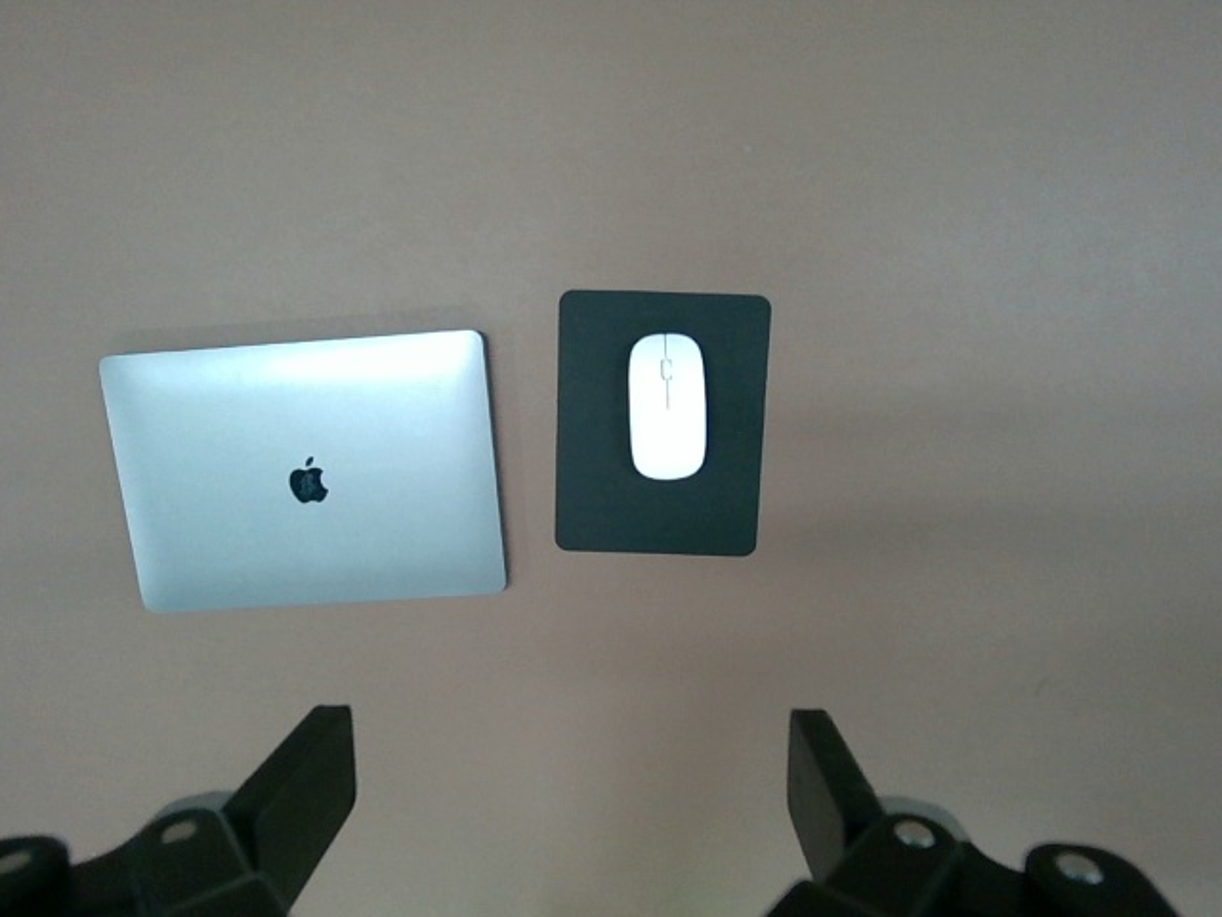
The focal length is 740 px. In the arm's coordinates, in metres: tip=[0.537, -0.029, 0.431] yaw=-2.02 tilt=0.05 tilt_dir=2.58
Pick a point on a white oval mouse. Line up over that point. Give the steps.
White oval mouse: pixel (667, 405)
Where the gripper would land: (607, 472)
Error right in the image ~ 0.048 m
Error up in the image ~ 0.053 m
Image right, in the arm's axes = (cos(yaw), sin(yaw)) = (cos(-2.02), sin(-2.02)) = (-0.434, -0.901)
Image up, in the arm's axes = (-sin(yaw), cos(yaw)) = (0.901, -0.434)
Move = error right * image right + error up * image up = 0.048 * (-0.434, -0.901) + 0.053 * (0.901, -0.434) = (0.027, -0.066) m
Goal = tip + move = (0.537, -0.029) + (0.027, -0.066) = (0.564, -0.095) m
Length of the move = sqrt(0.027**2 + (-0.066)**2) = 0.071 m
Lined up before the move (within 0.02 m)? 0.071 >= 0.02, so no
